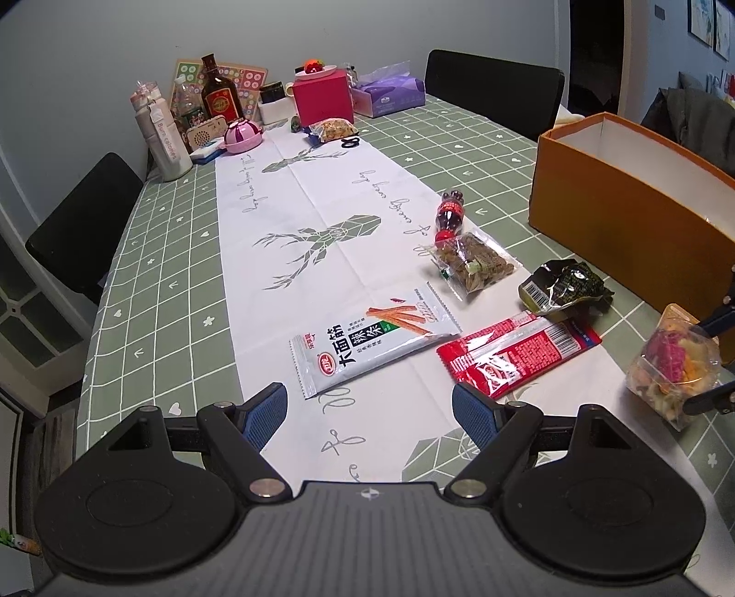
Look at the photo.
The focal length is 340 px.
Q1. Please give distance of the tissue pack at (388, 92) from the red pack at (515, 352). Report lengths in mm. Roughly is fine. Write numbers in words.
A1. six hundred sixty-one millimetres

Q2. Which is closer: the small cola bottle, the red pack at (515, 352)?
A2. the red pack

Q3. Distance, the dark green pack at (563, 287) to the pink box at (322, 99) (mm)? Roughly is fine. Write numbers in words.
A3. six hundred nineteen millimetres

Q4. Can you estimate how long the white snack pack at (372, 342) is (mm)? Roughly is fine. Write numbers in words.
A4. one hundred forty-one millimetres

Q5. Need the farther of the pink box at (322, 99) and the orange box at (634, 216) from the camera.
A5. the pink box

